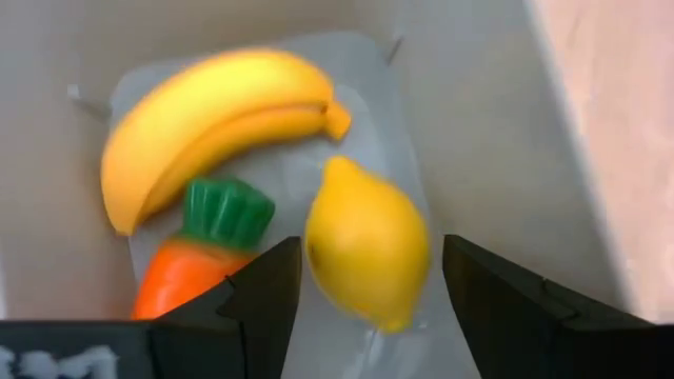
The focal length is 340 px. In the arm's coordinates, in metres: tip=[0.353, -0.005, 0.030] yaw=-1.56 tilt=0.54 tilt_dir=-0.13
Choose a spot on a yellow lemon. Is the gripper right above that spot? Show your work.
Yellow lemon: at (369, 242)
Where the gripper would land: (372, 249)
Gap right in the picture ≈ -0.003 m
Gap up in the picture ≈ 0.002 m
Picture right, in the arm's axes = (cos(yaw), sin(yaw)) = (cos(-1.56), sin(-1.56)) = (0.011, -1.000)
Picture up, in the arm's axes = (-sin(yaw), cos(yaw)) = (1.000, 0.011)
Move = gap right * picture right + gap up * picture up = -0.003 * (0.011, -1.000) + 0.002 * (1.000, 0.011) = (0.002, 0.003) m
Target = tip + move = (0.353, -0.005) + (0.002, 0.003) = (0.355, -0.002) m
Length of the move = sqrt(0.002^2 + 0.003^2) = 0.004 m
Lined up (within 0.02 m)? 0.004 < 0.02, so yes
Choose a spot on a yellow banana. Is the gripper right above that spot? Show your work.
Yellow banana: at (201, 117)
Where the gripper would land: (372, 249)
Gap right in the picture ≈ -0.057 m
Gap up in the picture ≈ 0.043 m
Picture right, in the arm's axes = (cos(yaw), sin(yaw)) = (cos(-1.56), sin(-1.56)) = (0.011, -1.000)
Picture up, in the arm's axes = (-sin(yaw), cos(yaw)) = (1.000, 0.011)
Move = gap right * picture right + gap up * picture up = -0.057 * (0.011, -1.000) + 0.043 * (1.000, 0.011) = (0.042, 0.057) m
Target = tip + move = (0.353, -0.005) + (0.042, 0.057) = (0.395, 0.052) m
Length of the move = sqrt(0.042^2 + 0.057^2) = 0.071 m
Lined up (within 0.02 m)? 0.071 >= 0.02, so no
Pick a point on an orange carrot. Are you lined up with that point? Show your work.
Orange carrot: at (180, 275)
Where the gripper would land: (372, 249)
Gap right in the picture ≈ -0.057 m
Gap up in the picture ≈ -0.008 m
Picture right, in the arm's axes = (cos(yaw), sin(yaw)) = (cos(-1.56), sin(-1.56)) = (0.011, -1.000)
Picture up, in the arm's axes = (-sin(yaw), cos(yaw)) = (1.000, 0.011)
Move = gap right * picture right + gap up * picture up = -0.057 * (0.011, -1.000) + (-0.008) * (1.000, 0.011) = (-0.009, 0.057) m
Target = tip + move = (0.353, -0.005) + (-0.009, 0.057) = (0.344, 0.052) m
Length of the move = sqrt((-0.009)^2 + 0.057^2) = 0.058 m
Lined up (within 0.02 m)? 0.058 >= 0.02, so no
